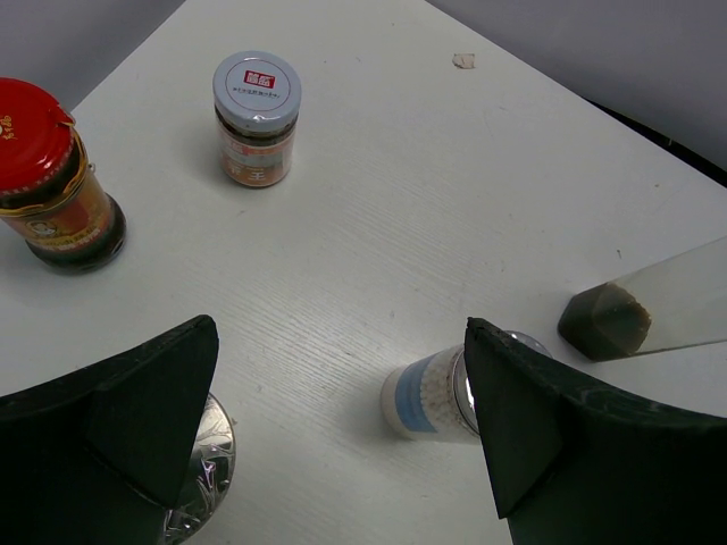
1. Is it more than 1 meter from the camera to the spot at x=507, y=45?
No.
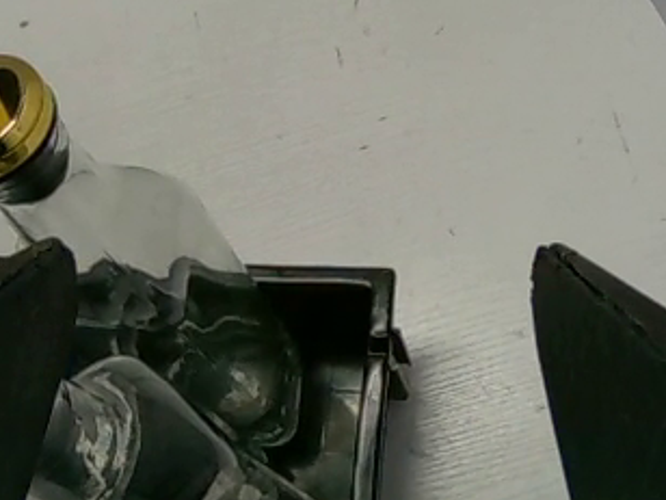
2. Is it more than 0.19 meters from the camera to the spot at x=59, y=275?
No.
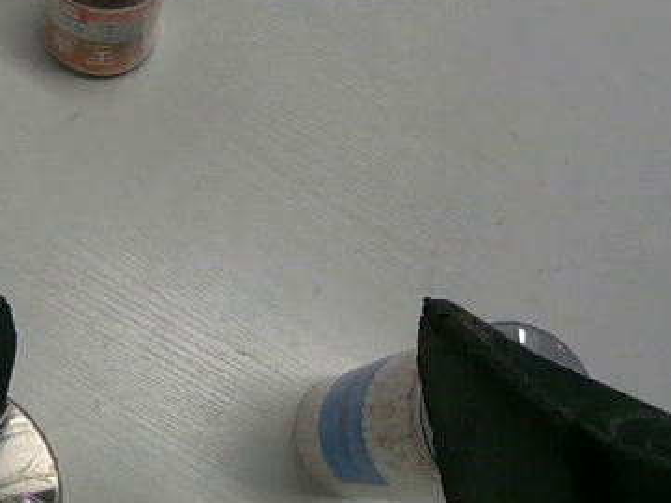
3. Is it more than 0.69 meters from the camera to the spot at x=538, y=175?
No.
